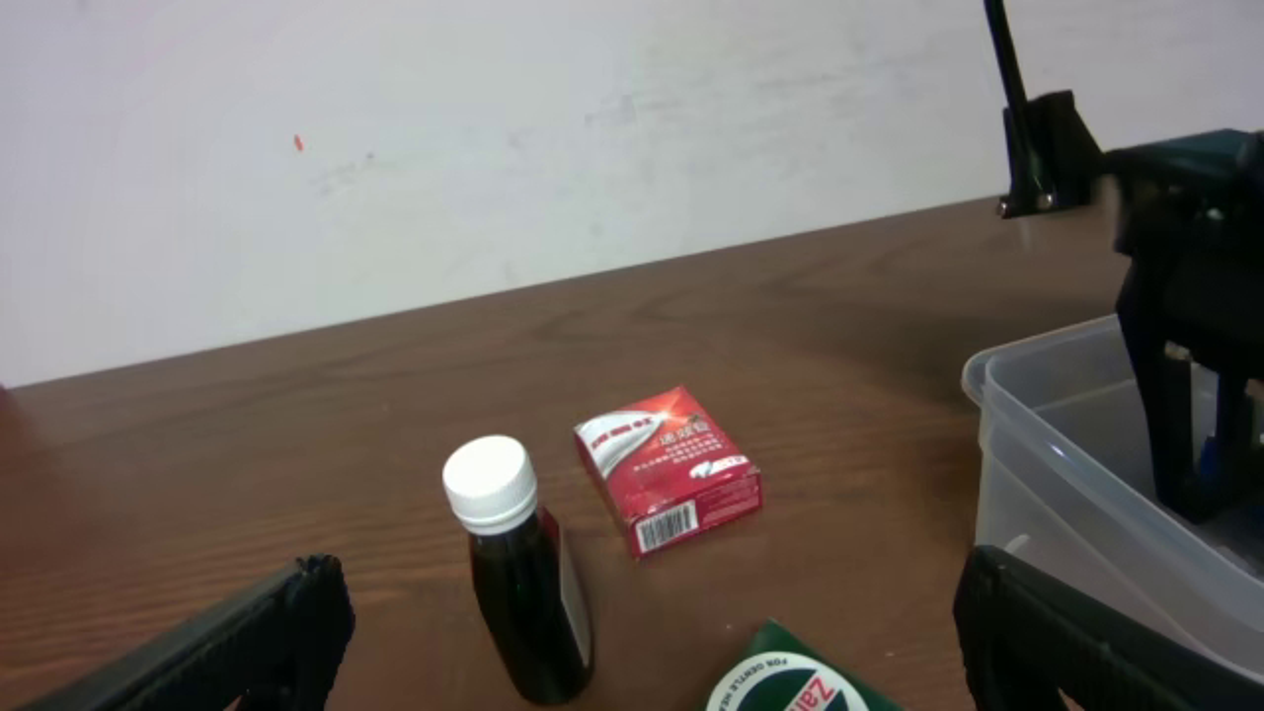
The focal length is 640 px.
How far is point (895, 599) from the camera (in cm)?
27.6
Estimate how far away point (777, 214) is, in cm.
60.9
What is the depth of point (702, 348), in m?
0.474
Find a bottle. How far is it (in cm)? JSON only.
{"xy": [528, 595], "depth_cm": 23.1}
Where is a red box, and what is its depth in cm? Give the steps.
Position in the image: (674, 474)
Edge pixels: (607, 493), (729, 440)
Span in the image = √((729 − 607)² + (493 − 440)²) = 133 px
Actual span ≈ 6.7 cm
Distance = focal length × actual span / span in the image = 640 × 6.7 / 133 = 32.2 cm
